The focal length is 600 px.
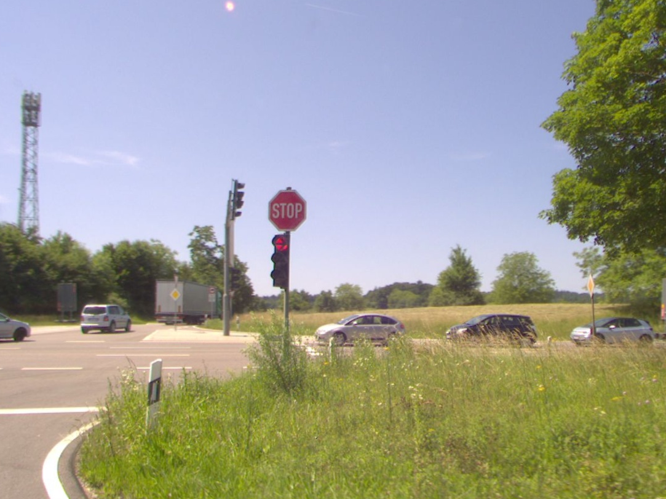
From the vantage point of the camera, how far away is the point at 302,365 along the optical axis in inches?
416

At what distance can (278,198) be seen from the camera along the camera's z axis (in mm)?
13876

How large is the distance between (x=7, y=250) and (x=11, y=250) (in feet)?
7.31

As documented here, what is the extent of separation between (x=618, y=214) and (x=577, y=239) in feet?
12.0

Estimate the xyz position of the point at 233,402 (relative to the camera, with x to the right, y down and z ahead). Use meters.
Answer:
(-1.28, 1.91, 7.77)

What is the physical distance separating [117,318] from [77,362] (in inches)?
771

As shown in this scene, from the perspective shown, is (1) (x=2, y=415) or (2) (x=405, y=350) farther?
(2) (x=405, y=350)

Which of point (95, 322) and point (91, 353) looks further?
point (95, 322)

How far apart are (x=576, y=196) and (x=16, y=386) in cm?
1316

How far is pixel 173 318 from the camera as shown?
55.5 m

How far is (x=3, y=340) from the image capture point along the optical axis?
26.7 metres

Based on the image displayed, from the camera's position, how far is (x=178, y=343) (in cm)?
2671

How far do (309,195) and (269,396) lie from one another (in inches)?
239

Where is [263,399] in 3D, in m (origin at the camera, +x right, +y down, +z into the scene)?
(-1.07, 2.25, 9.32)

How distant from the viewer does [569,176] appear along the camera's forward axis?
17.5 m

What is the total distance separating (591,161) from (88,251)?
230 feet

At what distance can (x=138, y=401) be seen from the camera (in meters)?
6.95

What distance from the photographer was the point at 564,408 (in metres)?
7.43

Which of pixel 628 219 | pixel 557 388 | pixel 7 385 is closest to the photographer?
pixel 557 388

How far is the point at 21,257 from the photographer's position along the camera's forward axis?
65.0 metres

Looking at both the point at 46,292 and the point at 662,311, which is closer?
the point at 662,311

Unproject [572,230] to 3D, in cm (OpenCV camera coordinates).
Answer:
(626, -47, 1548)

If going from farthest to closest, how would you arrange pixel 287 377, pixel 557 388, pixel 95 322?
pixel 95 322 → pixel 287 377 → pixel 557 388
